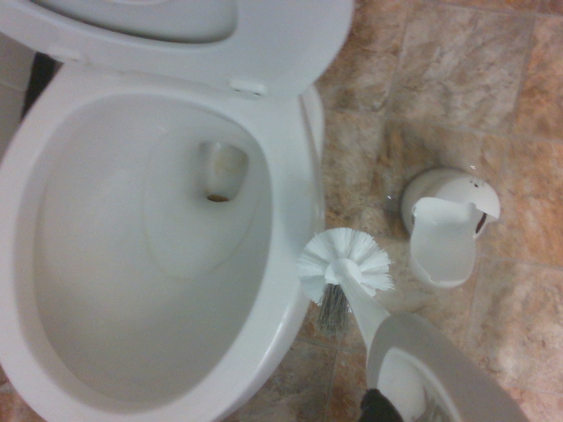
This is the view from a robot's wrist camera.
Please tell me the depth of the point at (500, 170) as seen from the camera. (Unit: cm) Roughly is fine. 86cm
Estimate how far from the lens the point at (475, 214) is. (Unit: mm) 717mm
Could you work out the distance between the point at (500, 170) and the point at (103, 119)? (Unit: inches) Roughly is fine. 24in
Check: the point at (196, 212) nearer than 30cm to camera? Nope
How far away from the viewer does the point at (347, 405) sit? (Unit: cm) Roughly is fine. 87cm
